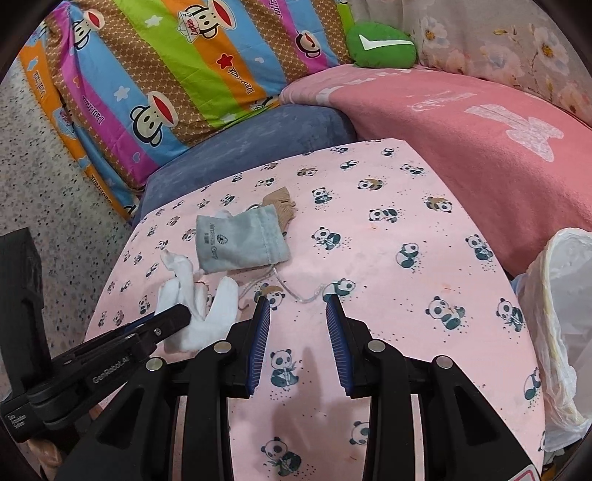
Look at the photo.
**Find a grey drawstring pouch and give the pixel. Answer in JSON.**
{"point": [240, 240]}

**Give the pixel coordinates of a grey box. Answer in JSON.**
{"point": null}

